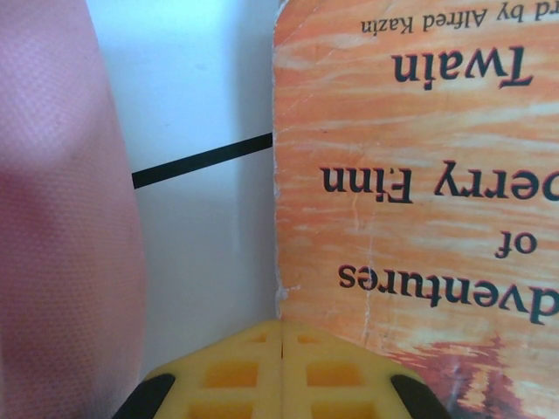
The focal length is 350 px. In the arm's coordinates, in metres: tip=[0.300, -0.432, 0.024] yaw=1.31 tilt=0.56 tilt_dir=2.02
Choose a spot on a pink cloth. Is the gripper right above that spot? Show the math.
Pink cloth: at (45, 303)
Spot straight below the gripper: (266, 321)
Gap right in the image ≈ -0.051 m
Gap up in the image ≈ 0.023 m
Image right, in the arm's axes = (cos(yaw), sin(yaw)) = (cos(1.31), sin(1.31)) = (0.258, 0.966)
Image up, in the arm's axes = (-sin(yaw), cos(yaw)) = (-0.966, 0.258)
Move = gap right × image right + gap up × image up = -0.051 × (0.258, 0.966) + 0.023 × (-0.966, 0.258) = (-0.035, -0.043) m
Target = tip + move = (0.300, -0.432) + (-0.035, -0.043) = (0.265, -0.475) m
Distance to move = √((-0.035)² + (-0.043)²) = 0.055 m
Lined up (within 0.02 m)? 0.055 ≥ 0.02, so no
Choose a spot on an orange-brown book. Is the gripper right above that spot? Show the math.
Orange-brown book: at (416, 106)
Spot straight below the gripper: (266, 321)
Gap right in the image ≈ 0.018 m
Gap up in the image ≈ 0.058 m
Image right, in the arm's axes = (cos(yaw), sin(yaw)) = (cos(1.31), sin(1.31)) = (0.258, 0.966)
Image up, in the arm's axes = (-sin(yaw), cos(yaw)) = (-0.966, 0.258)
Move = gap right × image right + gap up × image up = 0.018 × (0.258, 0.966) + 0.058 × (-0.966, 0.258) = (-0.051, 0.032) m
Target = tip + move = (0.300, -0.432) + (-0.051, 0.032) = (0.249, -0.400) m
Distance to move = √((-0.051)² + 0.032²) = 0.060 m
Lined up (within 0.02 m)? 0.060 ≥ 0.02, so no
